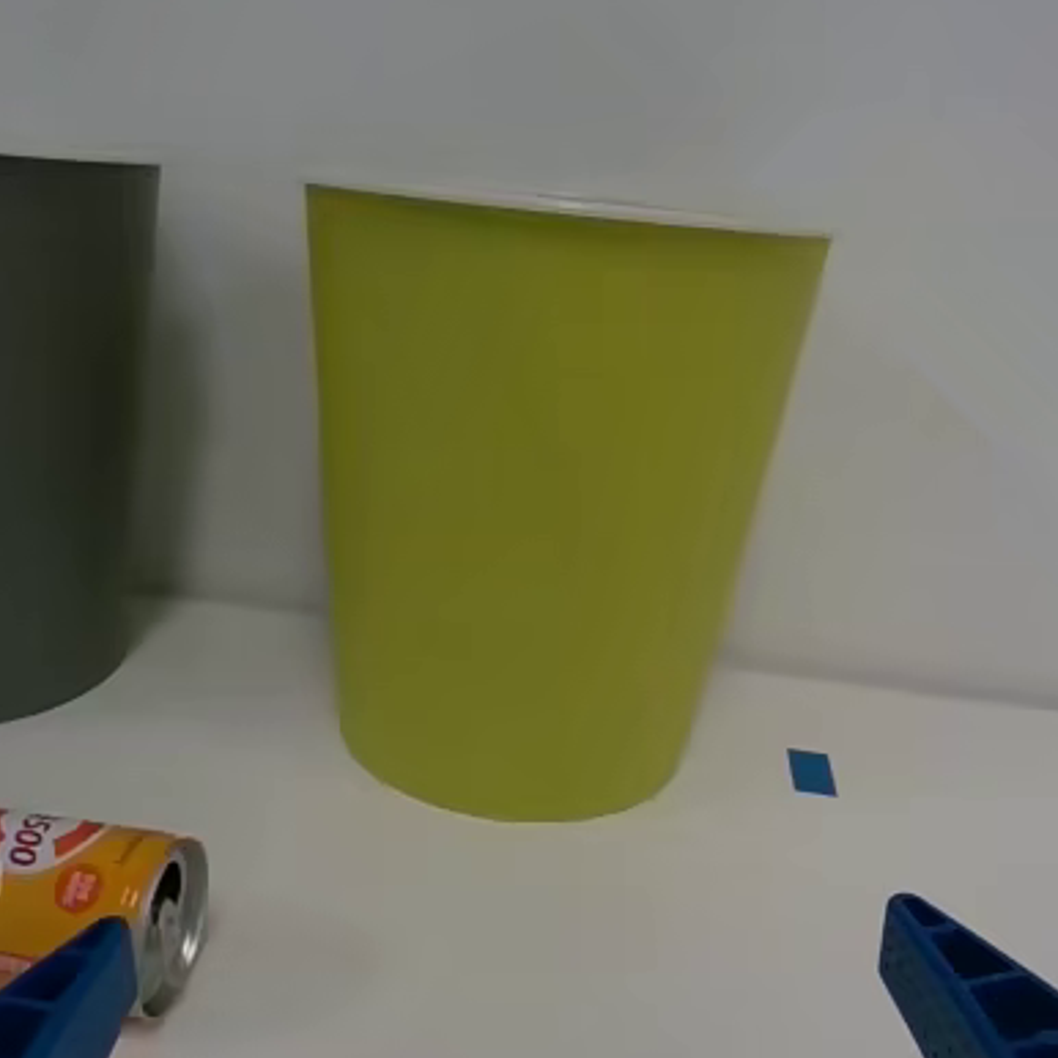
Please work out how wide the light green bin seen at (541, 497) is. about 6.5 in
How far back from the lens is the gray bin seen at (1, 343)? about 15.4 in
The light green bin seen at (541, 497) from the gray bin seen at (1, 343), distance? about 8.1 in
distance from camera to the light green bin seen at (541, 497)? about 14.5 in
